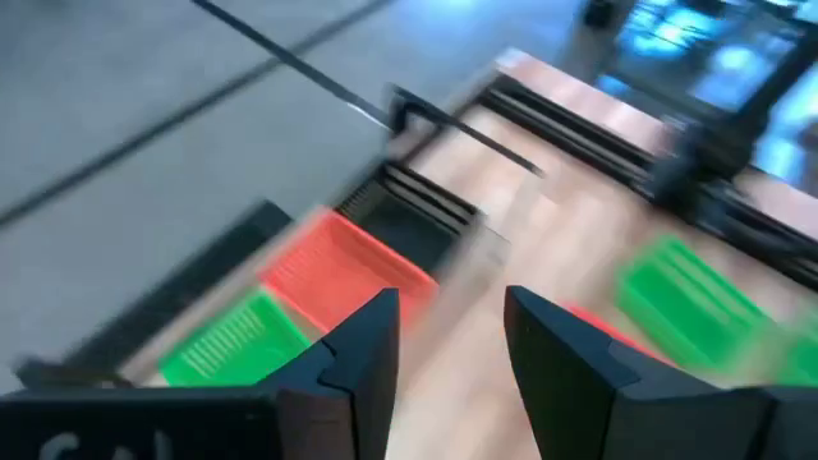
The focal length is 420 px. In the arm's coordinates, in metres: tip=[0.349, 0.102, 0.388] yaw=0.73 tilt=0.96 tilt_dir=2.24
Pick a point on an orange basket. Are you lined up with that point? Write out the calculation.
Orange basket: at (330, 272)
Spot straight below the gripper: below the picture
Gap right in the picture ≈ -0.077 m
Gap up in the picture ≈ 0.186 m
Picture right, in the arm's axes = (cos(yaw), sin(yaw)) = (cos(0.73), sin(0.73)) = (0.745, 0.667)
Picture up, in the arm's axes = (-sin(yaw), cos(yaw)) = (-0.667, 0.745)
Move = gap right * picture right + gap up * picture up = -0.077 * (0.745, 0.667) + 0.186 * (-0.667, 0.745) = (-0.181, 0.087) m
New position = tip + move = (0.349, 0.102) + (-0.181, 0.087) = (0.168, 0.189) m
Length of the move = sqrt((-0.181)^2 + 0.087^2) = 0.201 m
Lined up (within 0.02 m)? 0.201 >= 0.02, so no
